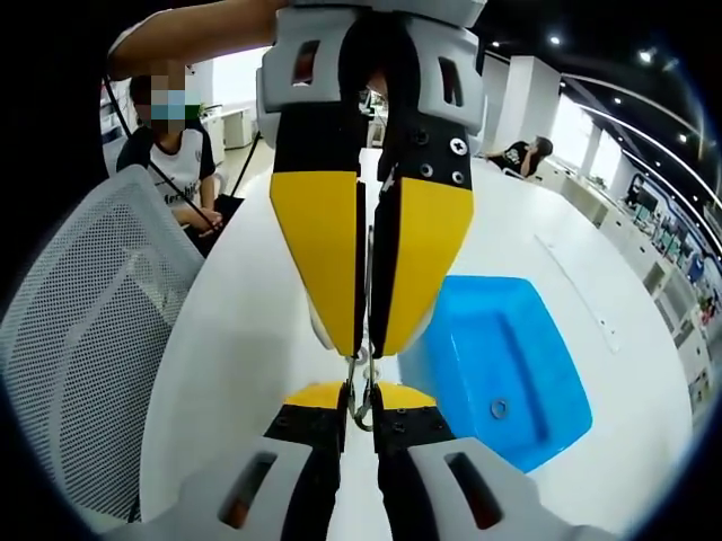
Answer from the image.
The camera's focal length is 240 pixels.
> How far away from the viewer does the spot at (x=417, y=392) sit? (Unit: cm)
9.0
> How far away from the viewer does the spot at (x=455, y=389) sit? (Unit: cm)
13.9
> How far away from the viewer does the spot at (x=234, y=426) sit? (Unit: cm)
13.1
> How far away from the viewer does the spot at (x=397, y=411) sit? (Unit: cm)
7.7
